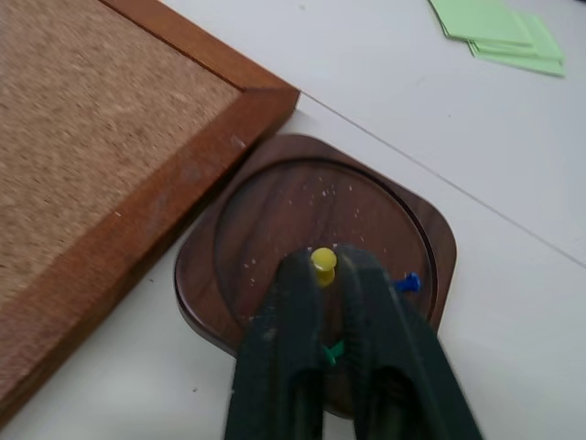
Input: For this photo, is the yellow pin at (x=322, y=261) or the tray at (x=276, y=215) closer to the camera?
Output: yellow pin
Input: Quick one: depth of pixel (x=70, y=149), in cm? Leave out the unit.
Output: 12.1
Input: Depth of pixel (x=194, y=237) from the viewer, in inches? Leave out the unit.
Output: 4.6
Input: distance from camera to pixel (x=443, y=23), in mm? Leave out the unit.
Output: 244
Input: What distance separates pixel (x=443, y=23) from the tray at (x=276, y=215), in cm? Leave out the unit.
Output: 20.8
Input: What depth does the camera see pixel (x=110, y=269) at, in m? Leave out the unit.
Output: 0.105
